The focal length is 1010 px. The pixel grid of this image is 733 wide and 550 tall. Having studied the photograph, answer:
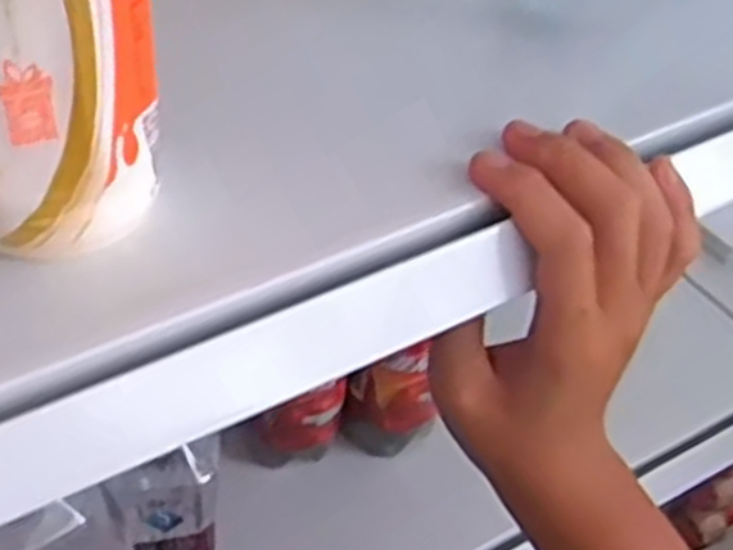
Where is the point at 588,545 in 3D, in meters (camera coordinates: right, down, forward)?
(0.089, 0.110, 0.411)

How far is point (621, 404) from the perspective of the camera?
2.704ft

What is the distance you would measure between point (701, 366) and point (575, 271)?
472 mm

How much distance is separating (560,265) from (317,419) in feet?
0.896

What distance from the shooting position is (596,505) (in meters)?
0.408

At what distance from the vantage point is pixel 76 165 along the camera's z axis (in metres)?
0.288

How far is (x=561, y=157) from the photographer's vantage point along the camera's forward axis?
14.19 inches

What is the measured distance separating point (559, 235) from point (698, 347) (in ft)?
1.556

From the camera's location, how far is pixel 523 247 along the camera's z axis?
35.6cm

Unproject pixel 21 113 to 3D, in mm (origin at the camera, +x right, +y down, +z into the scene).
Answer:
(-93, -43, 271)

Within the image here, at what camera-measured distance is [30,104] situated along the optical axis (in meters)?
0.270

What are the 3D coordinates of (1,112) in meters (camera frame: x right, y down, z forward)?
(-0.098, -0.043, 0.268)

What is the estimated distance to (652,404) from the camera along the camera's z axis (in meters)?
0.809

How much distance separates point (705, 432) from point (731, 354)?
65mm

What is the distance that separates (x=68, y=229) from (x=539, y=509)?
0.224m

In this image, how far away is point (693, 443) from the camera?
2.616ft

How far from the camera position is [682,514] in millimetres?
924
